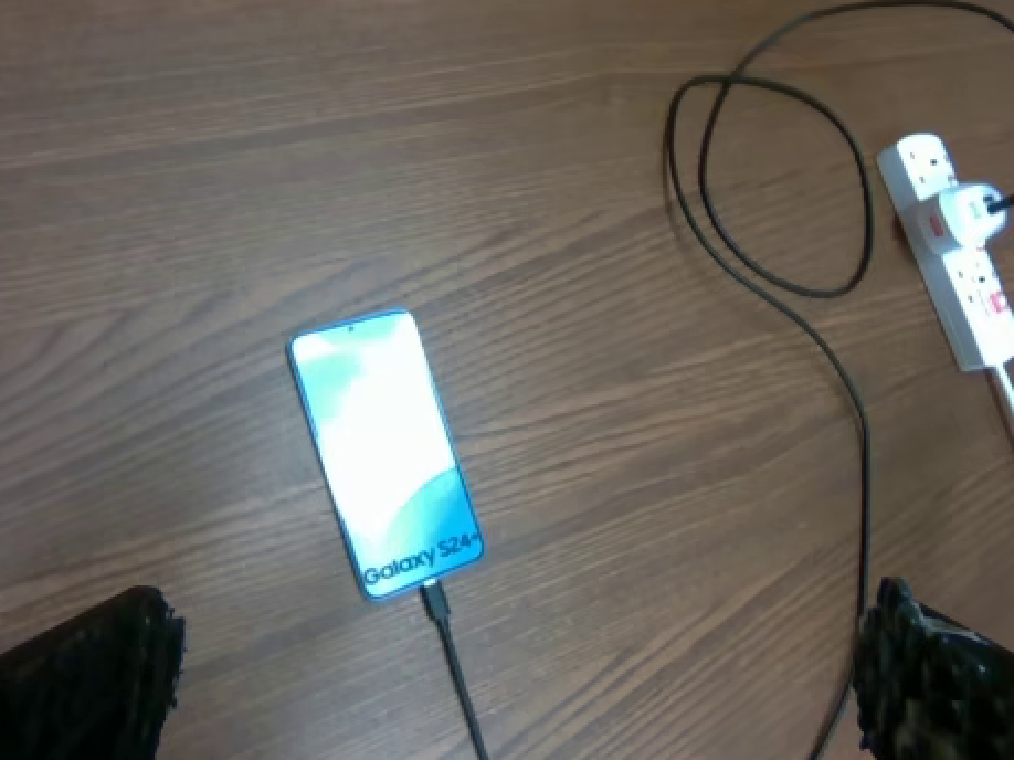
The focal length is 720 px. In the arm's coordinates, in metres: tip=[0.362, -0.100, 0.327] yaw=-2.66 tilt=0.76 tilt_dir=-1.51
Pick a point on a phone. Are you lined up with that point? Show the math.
Phone: at (363, 376)
Spot straight below the gripper: (307, 555)
Error right in the image ≈ 0.023 m
Error up in the image ≈ 0.103 m
Image right, in the arm's axes = (cos(yaw), sin(yaw)) = (cos(-2.66), sin(-2.66)) = (-0.886, -0.463)
Image up, in the arm's axes = (-sin(yaw), cos(yaw)) = (0.463, -0.886)
Move = error right × image right + error up × image up = 0.023 × (-0.886, -0.463) + 0.103 × (0.463, -0.886) = (0.027, -0.102) m
Goal = tip + move = (0.362, -0.100) + (0.027, -0.102) = (0.389, -0.202) m
Distance to move = √(0.027² + (-0.102)²) = 0.106 m
Lined up (within 0.02 m)? 0.106 ≥ 0.02, so no
